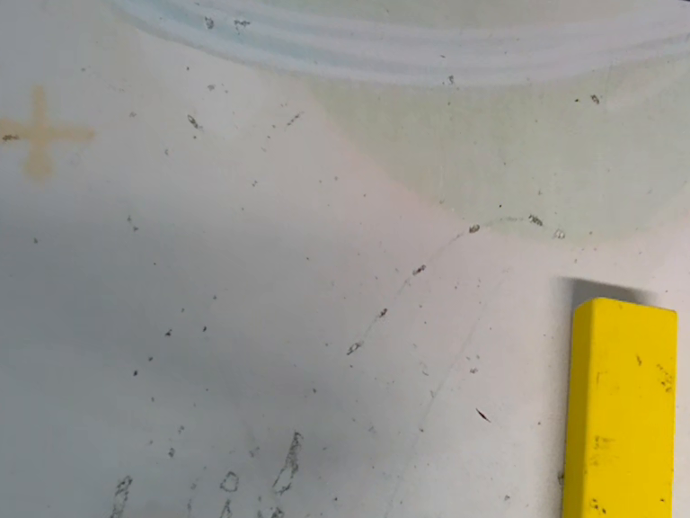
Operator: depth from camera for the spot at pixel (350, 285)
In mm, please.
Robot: 183 millimetres
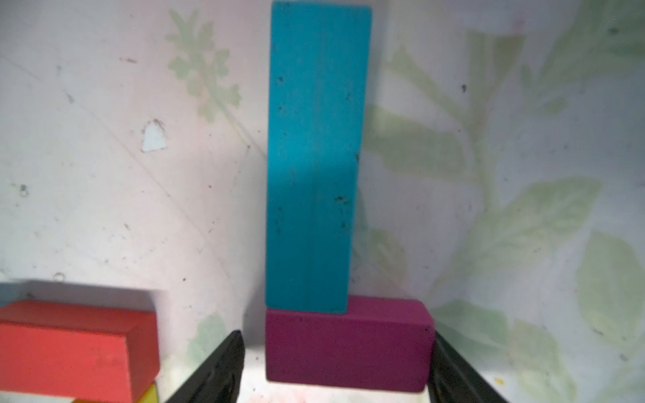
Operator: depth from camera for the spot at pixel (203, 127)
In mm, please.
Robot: 84 millimetres
